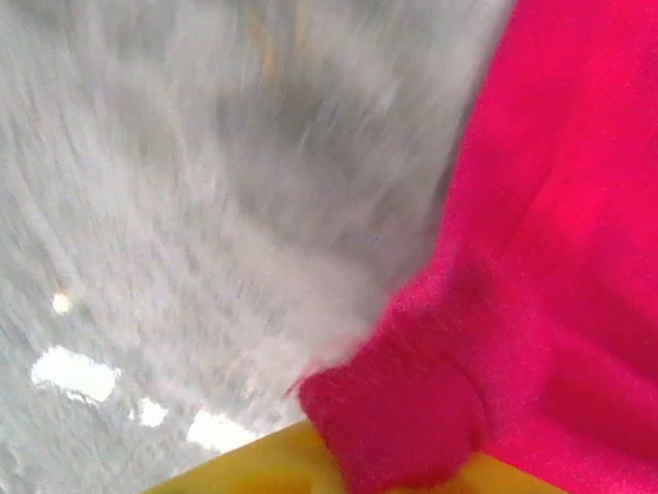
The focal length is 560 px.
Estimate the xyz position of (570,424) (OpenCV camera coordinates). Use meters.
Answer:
(0.077, 0.057, 0.176)

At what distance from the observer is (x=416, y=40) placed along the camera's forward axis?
0.149 m

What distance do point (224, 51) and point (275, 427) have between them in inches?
4.27

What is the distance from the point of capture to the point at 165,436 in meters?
0.166

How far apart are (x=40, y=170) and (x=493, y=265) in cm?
12.7

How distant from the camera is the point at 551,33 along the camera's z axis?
150 mm

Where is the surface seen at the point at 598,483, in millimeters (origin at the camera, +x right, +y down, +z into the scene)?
(87, 77, 179)

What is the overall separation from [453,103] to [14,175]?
0.119 m

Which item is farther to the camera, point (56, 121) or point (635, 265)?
point (635, 265)

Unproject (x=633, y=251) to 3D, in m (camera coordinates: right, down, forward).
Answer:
(0.092, 0.001, 0.166)

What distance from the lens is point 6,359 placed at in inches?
6.18

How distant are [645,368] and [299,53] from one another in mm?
143

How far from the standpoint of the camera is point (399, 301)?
0.535ft

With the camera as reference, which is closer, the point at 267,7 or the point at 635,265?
the point at 267,7

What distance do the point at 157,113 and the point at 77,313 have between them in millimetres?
60

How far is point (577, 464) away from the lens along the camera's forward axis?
0.583 feet

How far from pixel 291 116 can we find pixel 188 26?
34 mm

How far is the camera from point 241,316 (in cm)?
16.1

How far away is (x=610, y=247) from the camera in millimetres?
165

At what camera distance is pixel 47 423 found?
0.162 m
